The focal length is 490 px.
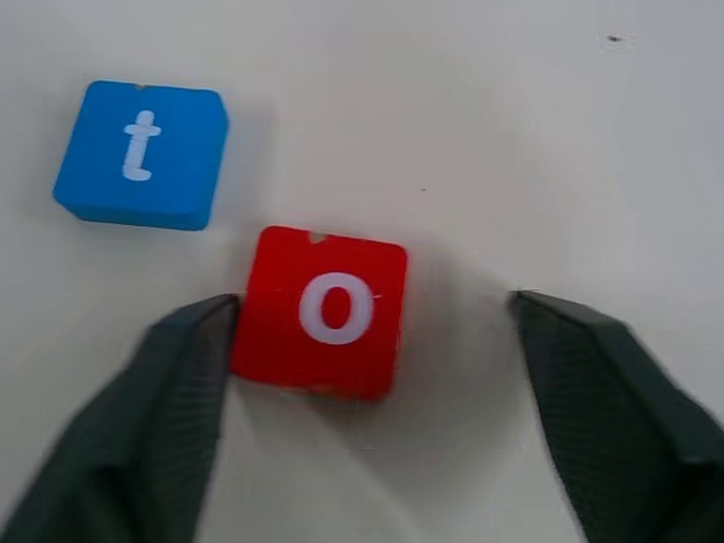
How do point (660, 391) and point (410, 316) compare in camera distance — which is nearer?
point (660, 391)

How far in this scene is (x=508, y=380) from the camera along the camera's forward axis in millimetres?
102

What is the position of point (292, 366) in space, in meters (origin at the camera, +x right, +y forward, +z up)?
(-0.013, 0.092, -0.018)

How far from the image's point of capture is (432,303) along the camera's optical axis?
0.352 feet

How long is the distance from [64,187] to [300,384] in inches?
2.55

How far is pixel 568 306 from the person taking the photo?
0.286 ft

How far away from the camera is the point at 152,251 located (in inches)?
4.32

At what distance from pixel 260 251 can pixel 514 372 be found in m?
0.058

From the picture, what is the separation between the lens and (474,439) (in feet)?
0.321

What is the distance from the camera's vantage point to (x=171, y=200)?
101 millimetres

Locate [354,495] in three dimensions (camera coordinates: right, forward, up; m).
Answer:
(-0.001, 0.094, -0.043)

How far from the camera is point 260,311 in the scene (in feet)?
0.314

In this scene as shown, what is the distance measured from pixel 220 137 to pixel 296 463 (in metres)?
0.073

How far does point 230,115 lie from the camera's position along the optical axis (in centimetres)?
11.9

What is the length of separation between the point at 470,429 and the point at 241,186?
7.4 centimetres

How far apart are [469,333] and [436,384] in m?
0.013

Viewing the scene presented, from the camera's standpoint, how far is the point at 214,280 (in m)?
0.109

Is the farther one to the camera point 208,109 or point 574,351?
point 208,109

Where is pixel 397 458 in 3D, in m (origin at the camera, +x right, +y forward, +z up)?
(0.007, 0.097, -0.037)

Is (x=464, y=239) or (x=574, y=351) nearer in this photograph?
(x=574, y=351)

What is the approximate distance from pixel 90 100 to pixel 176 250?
0.038m
